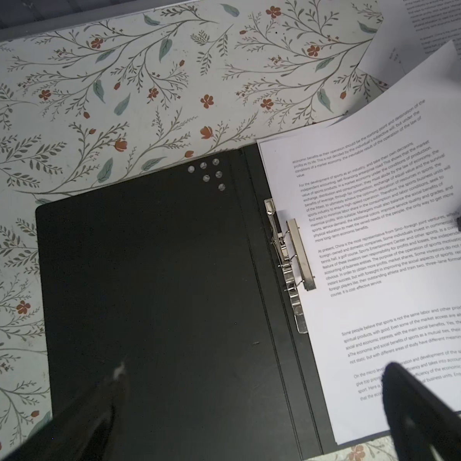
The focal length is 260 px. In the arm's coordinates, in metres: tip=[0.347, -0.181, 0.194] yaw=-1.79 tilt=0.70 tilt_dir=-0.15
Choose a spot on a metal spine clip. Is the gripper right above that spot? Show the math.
Metal spine clip: at (278, 237)
Going straight down, the gripper lands at: (261, 325)
Gap right in the picture ≈ 0.019 m
Gap up in the picture ≈ 0.084 m
Picture right, in the arm's axes = (cos(yaw), sin(yaw)) = (cos(-1.79), sin(-1.79)) = (-0.217, -0.976)
Picture up, in the arm's axes = (-sin(yaw), cos(yaw)) = (0.976, -0.217)
Move = gap right × picture right + gap up × picture up = 0.019 × (-0.217, -0.976) + 0.084 × (0.976, -0.217) = (0.078, -0.037) m
Target = tip + move = (0.347, -0.181) + (0.078, -0.037) = (0.425, -0.218) m
Length of the move = √(0.078² + (-0.037)²) = 0.086 m
Lined up (within 0.02 m)? 0.086 ≥ 0.02, so no
